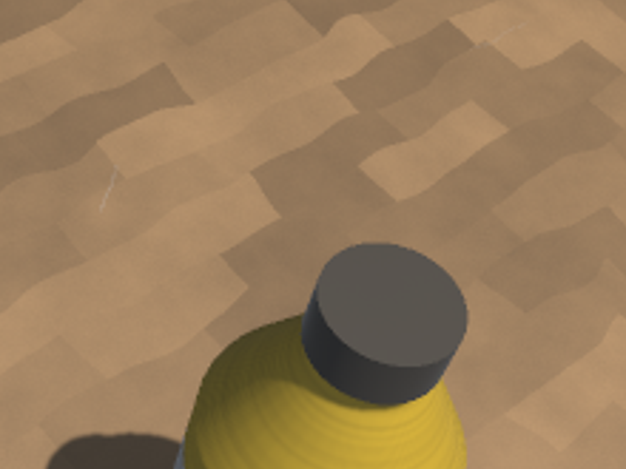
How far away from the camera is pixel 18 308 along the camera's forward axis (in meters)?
0.425

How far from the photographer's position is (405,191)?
50.1 cm

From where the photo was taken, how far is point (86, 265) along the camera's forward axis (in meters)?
0.443

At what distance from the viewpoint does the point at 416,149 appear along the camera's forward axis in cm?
51.7

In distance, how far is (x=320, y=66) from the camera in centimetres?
53.4

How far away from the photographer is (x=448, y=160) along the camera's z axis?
517 mm

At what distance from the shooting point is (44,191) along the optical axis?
1.507 feet
